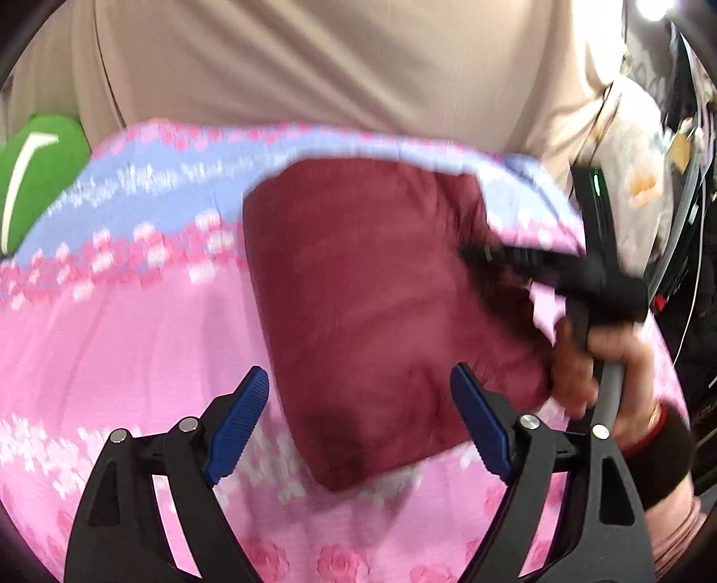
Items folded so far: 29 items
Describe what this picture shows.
A gripper with two blue-padded fingers is in front of a folded maroon cloth on a pink and blue floral sheet, while a person's hand at the right holds a black device that touches the cloth.
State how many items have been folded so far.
29 items
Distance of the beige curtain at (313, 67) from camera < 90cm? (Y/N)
Y
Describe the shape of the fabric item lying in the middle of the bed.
roughly rectangular, with uneven edges
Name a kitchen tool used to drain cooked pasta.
a colander
